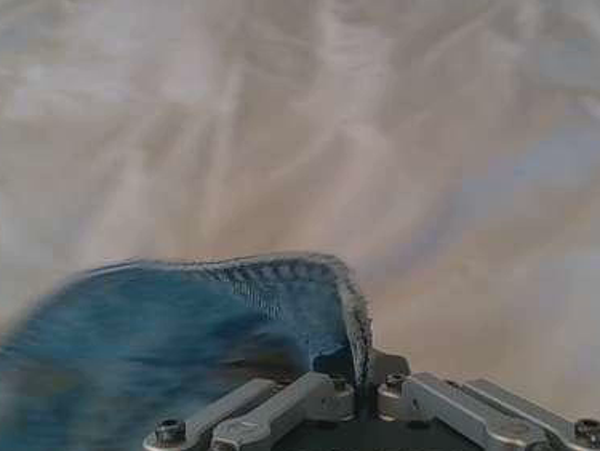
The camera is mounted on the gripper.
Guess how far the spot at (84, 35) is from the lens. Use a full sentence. The spot at (84, 35) appears at a camera distance of 68.8 cm.
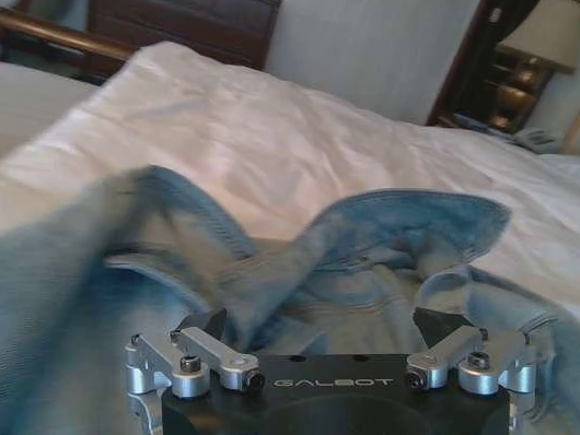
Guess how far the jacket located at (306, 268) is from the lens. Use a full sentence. The jacket located at (306, 268) appears at a camera distance of 43.3 cm.
